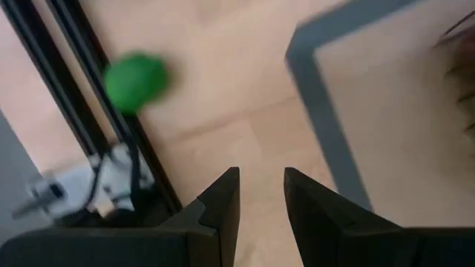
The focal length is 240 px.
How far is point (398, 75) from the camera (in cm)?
20.2
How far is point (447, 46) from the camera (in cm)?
18.8
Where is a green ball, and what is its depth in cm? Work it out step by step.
Pixel: (136, 75)
Endpoints: (109, 99), (160, 60)
Size in pixels = √((160 − 109)² + (99 − 60)²) = 64 px
Actual size ≈ 5.9 cm
Depth = focal length × actual size / size in pixels = 240 × 5.9 / 64 = 22.1 cm
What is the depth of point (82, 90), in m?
0.264
